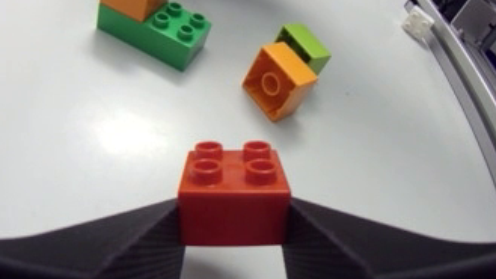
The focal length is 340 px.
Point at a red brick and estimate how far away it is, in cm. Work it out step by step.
Pixel: (235, 189)
Edge pixels: (178, 195), (289, 192)
Apparent size = sqrt((289 - 178)^2 + (195 - 192)^2) = 111 px
Actual size ≈ 3.2 cm
Distance = focal length * actual size / apparent size = 340 * 3.2 / 111 = 9.8 cm
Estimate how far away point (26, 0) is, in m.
0.190
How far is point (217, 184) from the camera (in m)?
0.103
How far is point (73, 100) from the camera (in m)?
0.158
